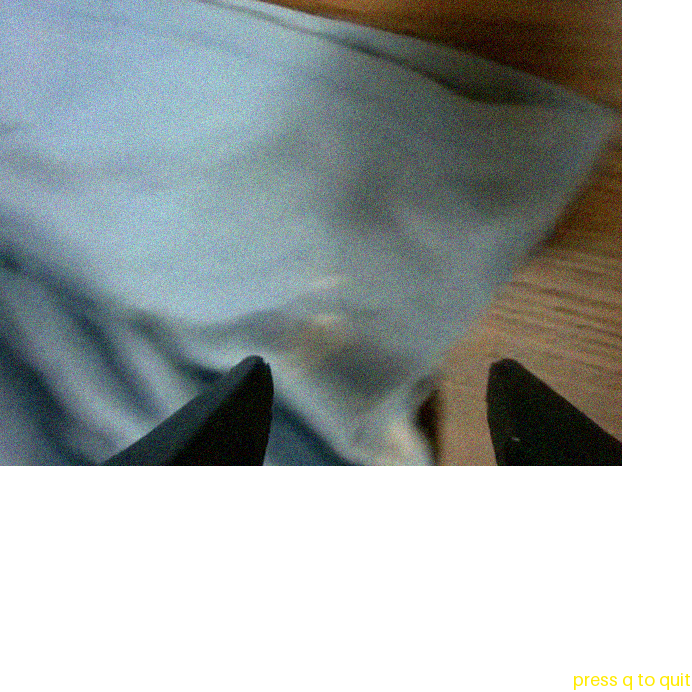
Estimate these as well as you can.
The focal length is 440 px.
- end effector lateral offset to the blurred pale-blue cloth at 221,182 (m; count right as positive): -0.050
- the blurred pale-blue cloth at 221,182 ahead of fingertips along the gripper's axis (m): 0.060
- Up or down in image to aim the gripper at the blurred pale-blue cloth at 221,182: up
